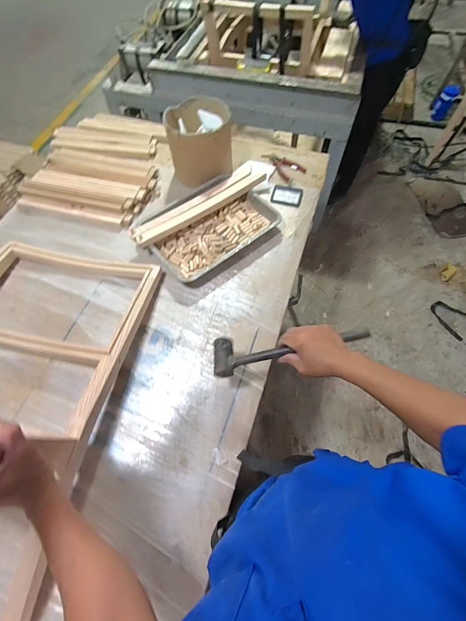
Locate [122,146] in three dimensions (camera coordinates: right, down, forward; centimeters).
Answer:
(-42.6, -62.9, 111.0)

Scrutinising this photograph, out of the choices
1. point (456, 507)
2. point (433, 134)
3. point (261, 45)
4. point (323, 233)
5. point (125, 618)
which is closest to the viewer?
point (456, 507)

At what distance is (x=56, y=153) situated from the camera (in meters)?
1.065

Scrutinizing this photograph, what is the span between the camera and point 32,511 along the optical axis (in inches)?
15.18

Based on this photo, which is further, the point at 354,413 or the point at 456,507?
the point at 354,413

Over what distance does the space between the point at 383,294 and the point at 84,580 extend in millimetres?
1762

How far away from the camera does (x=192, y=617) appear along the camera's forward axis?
268 mm

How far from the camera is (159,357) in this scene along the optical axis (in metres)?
0.758

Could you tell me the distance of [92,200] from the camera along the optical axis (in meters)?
0.962

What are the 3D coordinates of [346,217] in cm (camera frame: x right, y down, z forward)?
(76.2, -62.3, 193.9)

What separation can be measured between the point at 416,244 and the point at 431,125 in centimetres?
108.8

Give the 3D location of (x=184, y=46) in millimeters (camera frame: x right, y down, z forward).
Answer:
(-222, -1219, 1334)

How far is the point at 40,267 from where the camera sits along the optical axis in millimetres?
884

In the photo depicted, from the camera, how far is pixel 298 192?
999 mm

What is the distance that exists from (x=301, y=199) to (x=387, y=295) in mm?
1007

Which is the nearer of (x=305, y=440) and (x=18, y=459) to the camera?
(x=18, y=459)

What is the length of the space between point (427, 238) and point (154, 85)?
70.40 inches

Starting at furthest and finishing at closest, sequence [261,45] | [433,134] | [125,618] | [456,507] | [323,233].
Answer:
[433,134]
[323,233]
[261,45]
[125,618]
[456,507]

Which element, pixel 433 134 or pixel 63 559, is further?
pixel 433 134

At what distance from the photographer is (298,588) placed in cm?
22.1

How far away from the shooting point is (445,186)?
202.4 centimetres

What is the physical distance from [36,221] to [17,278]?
0.219 metres

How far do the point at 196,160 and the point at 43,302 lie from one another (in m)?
0.645
